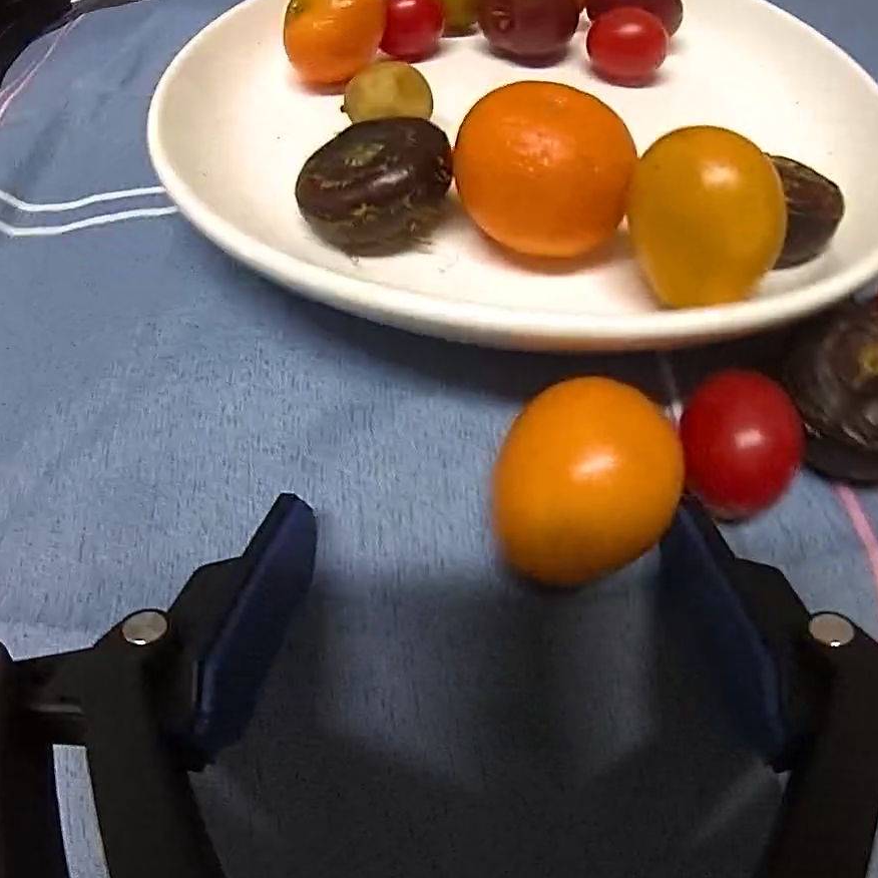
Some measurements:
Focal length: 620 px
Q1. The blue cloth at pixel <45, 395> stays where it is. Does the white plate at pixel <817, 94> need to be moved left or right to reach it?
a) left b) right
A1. a

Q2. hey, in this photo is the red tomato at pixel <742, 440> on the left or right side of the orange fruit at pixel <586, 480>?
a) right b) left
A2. a

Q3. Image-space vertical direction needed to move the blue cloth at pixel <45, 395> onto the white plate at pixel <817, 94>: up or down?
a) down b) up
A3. b

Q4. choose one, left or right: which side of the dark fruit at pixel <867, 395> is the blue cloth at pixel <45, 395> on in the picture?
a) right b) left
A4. b

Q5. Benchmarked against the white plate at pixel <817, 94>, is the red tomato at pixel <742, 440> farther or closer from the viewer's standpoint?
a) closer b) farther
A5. a

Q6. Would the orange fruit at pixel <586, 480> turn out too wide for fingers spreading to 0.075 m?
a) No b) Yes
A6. a

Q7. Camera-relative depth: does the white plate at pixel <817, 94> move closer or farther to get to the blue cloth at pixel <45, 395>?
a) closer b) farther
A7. a

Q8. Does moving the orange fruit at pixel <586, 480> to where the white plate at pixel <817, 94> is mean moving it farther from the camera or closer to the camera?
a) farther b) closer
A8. a

